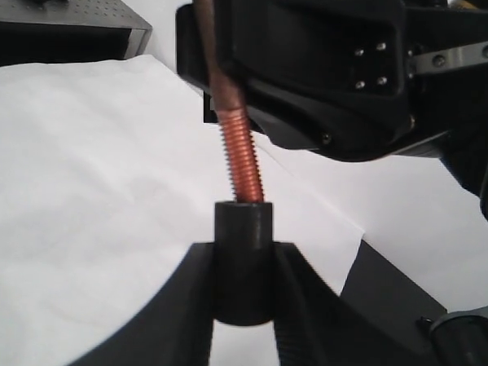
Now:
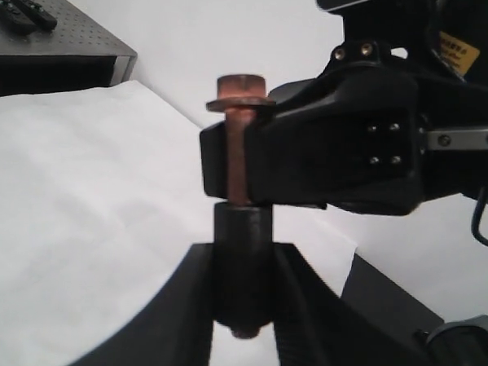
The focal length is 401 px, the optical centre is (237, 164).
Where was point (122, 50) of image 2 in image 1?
[137, 23]
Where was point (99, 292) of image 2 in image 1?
[107, 263]
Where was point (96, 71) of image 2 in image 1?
[111, 44]
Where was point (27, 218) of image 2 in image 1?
[38, 186]
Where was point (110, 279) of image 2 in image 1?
[118, 251]
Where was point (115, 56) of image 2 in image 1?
[129, 29]
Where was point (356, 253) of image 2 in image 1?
[363, 240]
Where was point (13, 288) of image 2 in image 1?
[23, 255]
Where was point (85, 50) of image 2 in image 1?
[100, 21]
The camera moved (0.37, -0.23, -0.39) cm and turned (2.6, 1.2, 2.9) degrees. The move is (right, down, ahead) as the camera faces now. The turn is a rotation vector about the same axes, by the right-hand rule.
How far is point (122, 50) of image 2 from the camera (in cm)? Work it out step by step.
Same point in image 1: (137, 23)
Lens distortion: small
Corrected for the turn = (137, 23) rotated by (-2.6, -1.2, -2.9) degrees = (123, 48)
Parallax in y = 48 - 50 = -2 px, too small to triangulate
Depth by eye ≈ 80.4 cm
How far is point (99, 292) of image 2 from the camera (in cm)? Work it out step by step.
Same point in image 1: (107, 263)
Lens distortion: small
Corrected for the turn = (107, 263) rotated by (-2.6, -1.2, -2.9) degrees = (102, 290)
Parallax in x = 102 - 99 = 3 px, too small to triangulate
Depth by eye ≈ 41.7 cm
